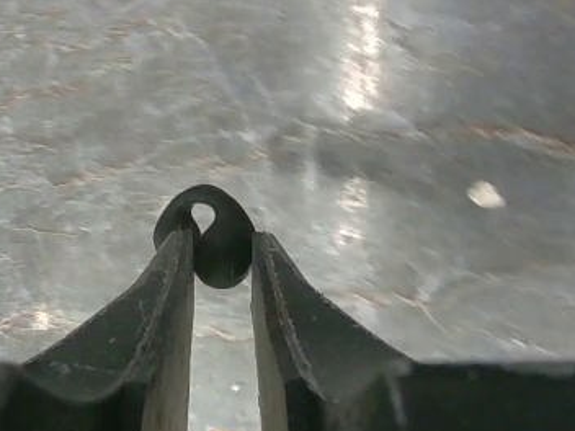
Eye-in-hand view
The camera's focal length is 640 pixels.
**Question:** What's the camera depth reading for the surface at [62, 289]?
**Answer:** about 244 millimetres

**Question:** Distance of the surface at [327, 172] from the lens?
**Answer:** about 177 millimetres

**Question:** Determine whether the surface at [142, 302] or the surface at [200, 152] is closer to the camera.
**Answer:** the surface at [142, 302]

